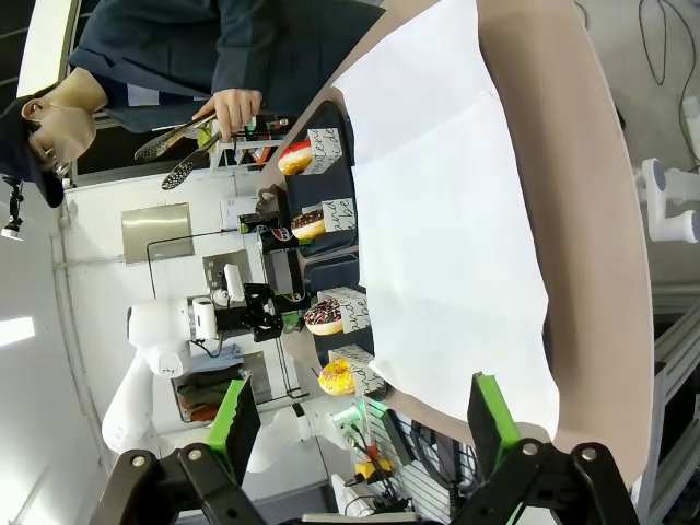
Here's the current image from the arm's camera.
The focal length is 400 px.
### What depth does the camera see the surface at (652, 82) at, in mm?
Its depth is about 824 millimetres.

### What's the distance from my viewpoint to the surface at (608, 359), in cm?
Depth: 27 centimetres.

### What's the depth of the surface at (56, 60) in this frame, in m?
I'd say 2.26 metres.

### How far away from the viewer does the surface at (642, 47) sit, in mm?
It's roughly 813 millimetres from the lens.

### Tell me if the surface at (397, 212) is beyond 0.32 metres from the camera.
Yep.

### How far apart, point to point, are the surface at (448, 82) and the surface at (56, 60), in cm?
Approximately 349 centimetres.

